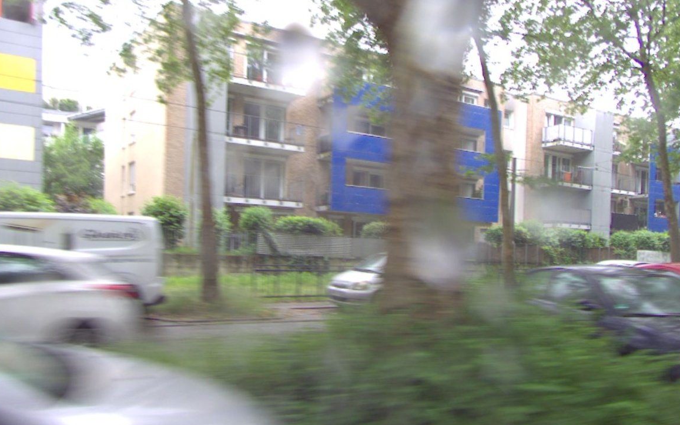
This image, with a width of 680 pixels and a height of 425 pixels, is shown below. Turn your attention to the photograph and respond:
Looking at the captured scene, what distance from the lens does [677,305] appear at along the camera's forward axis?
3977 mm

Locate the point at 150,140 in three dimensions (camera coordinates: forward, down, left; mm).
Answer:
(29085, -3529, 9692)

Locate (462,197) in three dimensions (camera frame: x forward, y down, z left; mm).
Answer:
(39101, -926, -7912)

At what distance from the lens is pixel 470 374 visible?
3.97 metres

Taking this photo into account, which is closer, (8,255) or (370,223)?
(8,255)

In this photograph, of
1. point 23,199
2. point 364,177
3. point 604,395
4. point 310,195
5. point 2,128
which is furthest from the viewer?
point 364,177

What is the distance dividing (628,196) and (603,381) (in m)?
50.8

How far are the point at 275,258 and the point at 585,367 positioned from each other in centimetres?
2132

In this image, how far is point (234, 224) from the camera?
29.2 meters

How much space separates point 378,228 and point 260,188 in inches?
256

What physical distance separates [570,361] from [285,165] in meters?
27.1

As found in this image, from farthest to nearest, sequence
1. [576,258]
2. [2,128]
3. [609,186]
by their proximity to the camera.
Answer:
1. [609,186]
2. [576,258]
3. [2,128]

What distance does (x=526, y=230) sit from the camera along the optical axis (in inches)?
1412

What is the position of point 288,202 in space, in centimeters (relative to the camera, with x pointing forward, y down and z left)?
(3115, -51, 282)

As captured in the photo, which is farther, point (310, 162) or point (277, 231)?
point (310, 162)

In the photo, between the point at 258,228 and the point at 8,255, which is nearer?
the point at 8,255

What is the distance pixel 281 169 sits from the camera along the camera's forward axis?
31105mm

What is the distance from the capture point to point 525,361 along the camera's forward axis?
4.51 meters

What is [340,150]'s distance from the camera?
1235 inches

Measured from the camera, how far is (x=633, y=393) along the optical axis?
13.1 feet

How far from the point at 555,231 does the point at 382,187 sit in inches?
448

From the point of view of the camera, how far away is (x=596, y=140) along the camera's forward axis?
147ft

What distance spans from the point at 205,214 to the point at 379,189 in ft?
76.6
